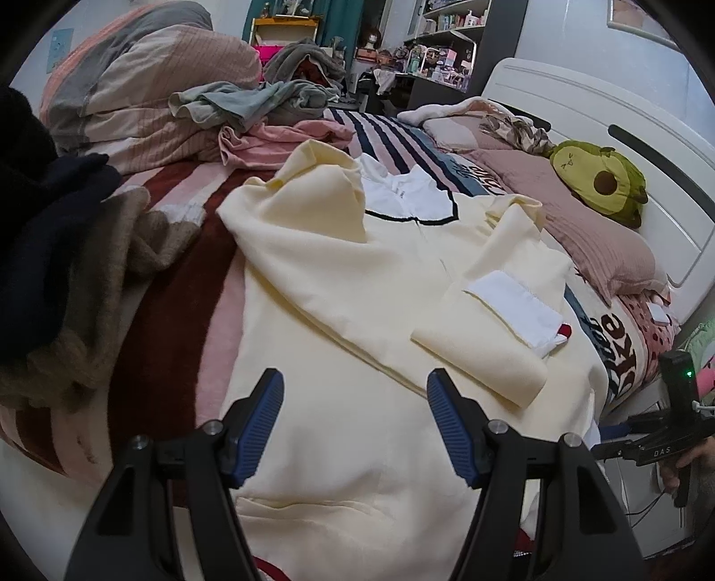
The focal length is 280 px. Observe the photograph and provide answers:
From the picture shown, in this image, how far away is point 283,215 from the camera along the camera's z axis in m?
0.231

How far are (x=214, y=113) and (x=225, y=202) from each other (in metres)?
0.316

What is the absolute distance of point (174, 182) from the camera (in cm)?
33.6

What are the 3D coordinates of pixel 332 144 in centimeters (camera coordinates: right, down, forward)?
(-4.6, -30.6, 46.8)

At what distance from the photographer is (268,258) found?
0.637 ft

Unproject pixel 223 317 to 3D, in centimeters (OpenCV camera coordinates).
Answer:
(-10.2, 1.2, 19.3)

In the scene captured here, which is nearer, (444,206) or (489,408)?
(489,408)

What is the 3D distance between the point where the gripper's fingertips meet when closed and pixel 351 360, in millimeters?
54

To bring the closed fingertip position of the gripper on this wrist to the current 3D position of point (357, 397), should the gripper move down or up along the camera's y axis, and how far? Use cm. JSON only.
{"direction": "down", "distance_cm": 2.7}

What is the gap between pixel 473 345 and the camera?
0.647 ft

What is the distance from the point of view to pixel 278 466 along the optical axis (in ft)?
0.440

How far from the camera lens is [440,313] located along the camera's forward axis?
0.231 m

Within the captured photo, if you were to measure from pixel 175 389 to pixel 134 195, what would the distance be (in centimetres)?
17.9

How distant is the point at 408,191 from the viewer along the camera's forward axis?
414mm

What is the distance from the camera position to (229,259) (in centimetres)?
23.9

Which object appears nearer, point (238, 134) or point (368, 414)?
point (368, 414)

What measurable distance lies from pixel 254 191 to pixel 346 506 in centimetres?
26.2

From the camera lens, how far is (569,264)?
0.299m

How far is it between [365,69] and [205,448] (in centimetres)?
316.1

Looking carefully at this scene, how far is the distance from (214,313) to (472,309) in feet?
0.740

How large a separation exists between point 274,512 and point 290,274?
0.163 metres

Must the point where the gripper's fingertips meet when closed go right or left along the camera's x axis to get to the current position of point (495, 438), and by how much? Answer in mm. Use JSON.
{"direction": "right", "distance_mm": 43}

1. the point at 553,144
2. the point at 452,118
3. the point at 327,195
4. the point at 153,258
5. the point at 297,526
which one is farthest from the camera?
the point at 452,118

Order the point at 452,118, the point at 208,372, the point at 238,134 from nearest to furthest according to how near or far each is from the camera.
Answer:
the point at 208,372
the point at 238,134
the point at 452,118

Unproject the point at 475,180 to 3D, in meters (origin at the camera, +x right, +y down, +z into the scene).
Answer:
(0.316, -0.319, 0.623)

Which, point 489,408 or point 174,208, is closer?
point 489,408

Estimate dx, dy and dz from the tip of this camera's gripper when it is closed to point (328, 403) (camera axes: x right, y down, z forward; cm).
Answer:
(-1.7, 2.9, 3.3)
